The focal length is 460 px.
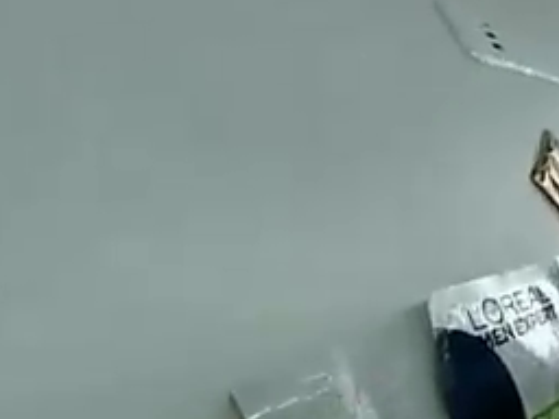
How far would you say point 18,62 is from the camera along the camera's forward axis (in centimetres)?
13.4

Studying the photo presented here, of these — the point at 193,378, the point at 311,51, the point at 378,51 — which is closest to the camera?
the point at 193,378

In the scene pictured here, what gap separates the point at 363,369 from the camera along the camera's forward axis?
0.443ft

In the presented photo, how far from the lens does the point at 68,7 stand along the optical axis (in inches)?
6.00

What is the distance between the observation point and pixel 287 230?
0.479 feet

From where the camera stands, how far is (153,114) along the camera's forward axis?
146 mm

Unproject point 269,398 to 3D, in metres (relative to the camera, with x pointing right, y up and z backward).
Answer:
(-0.003, -0.052, -0.120)

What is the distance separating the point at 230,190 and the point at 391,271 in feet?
0.203

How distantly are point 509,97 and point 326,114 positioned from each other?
5.85 inches

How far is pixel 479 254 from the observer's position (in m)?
0.179

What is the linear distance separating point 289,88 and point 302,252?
0.068 metres

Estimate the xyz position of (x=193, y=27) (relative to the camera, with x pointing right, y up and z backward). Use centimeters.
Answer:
(-3.4, 7.3, -17.0)

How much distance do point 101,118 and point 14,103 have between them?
0.030m

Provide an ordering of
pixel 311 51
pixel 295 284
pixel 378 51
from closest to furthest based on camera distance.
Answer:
pixel 295 284 → pixel 311 51 → pixel 378 51

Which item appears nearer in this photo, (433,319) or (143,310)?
(143,310)

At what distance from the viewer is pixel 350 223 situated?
158mm

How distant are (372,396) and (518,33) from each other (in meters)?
0.316

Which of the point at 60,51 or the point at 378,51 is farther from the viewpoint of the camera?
the point at 378,51

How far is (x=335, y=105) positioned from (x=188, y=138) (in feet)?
0.210

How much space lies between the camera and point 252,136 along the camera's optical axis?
0.157m

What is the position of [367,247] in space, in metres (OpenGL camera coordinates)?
(0.030, -0.013, -0.156)

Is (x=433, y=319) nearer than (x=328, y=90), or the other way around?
(x=433, y=319)

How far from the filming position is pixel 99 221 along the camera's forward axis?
123 mm
